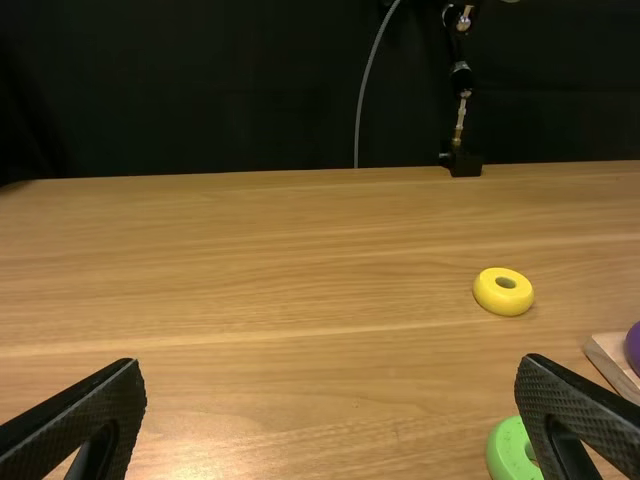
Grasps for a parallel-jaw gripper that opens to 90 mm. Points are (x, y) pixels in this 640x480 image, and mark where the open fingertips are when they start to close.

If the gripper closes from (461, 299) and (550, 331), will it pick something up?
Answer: No

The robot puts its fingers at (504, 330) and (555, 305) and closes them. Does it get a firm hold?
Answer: No

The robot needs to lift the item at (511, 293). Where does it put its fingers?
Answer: [[460, 285], [545, 311]]

